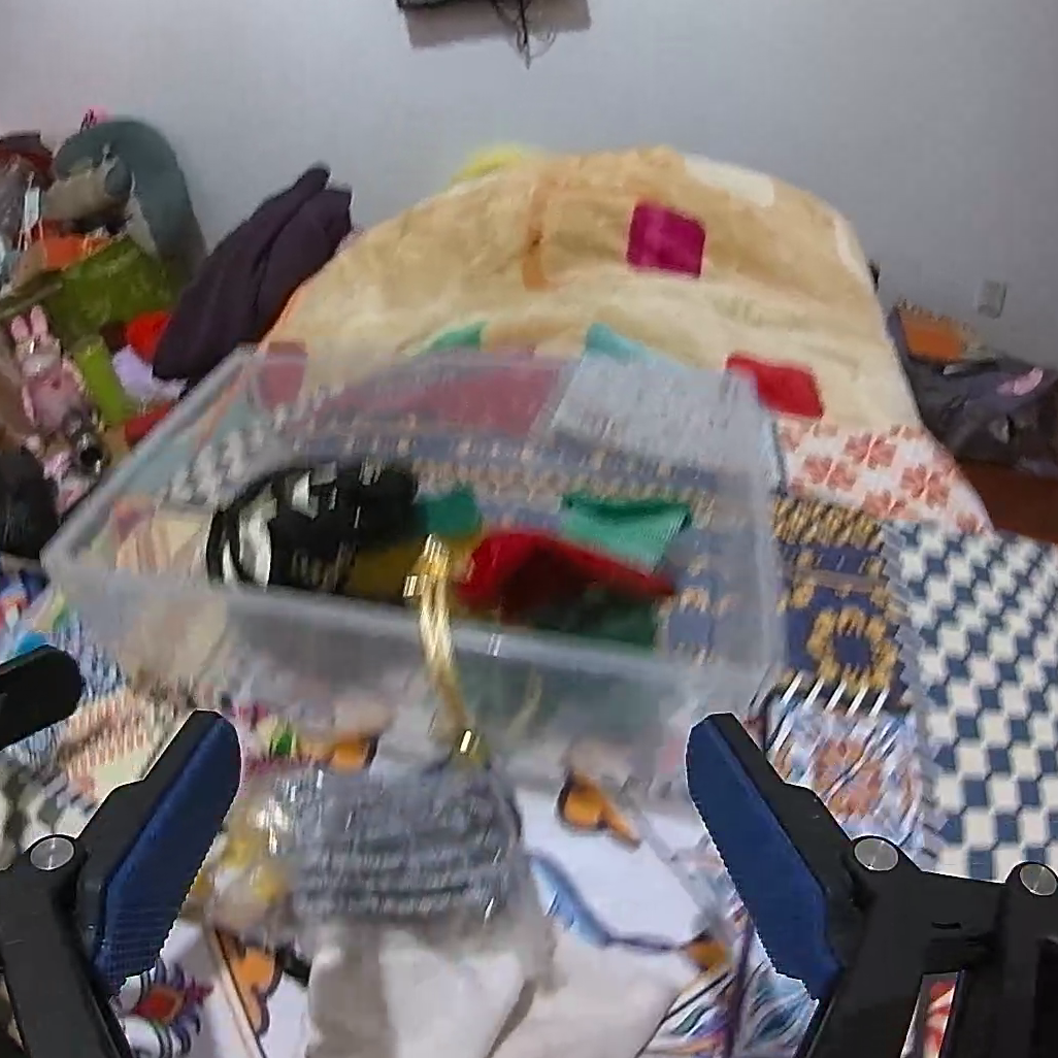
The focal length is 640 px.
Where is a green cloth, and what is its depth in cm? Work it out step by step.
Location: (634, 532)
Endpoints: (559, 530), (676, 536)
Span in pixels = sqrt((676 - 559)^2 + (536 - 530)^2) = 117 px
Actual span: about 4.9 cm
Depth = focal length * actual span / span in pixels = 640 * 4.9 / 117 = 26.8 cm
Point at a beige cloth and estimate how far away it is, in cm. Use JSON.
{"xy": [520, 249], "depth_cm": 65.6}
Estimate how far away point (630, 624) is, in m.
0.224
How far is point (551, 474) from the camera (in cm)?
32.7
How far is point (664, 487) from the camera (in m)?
0.310
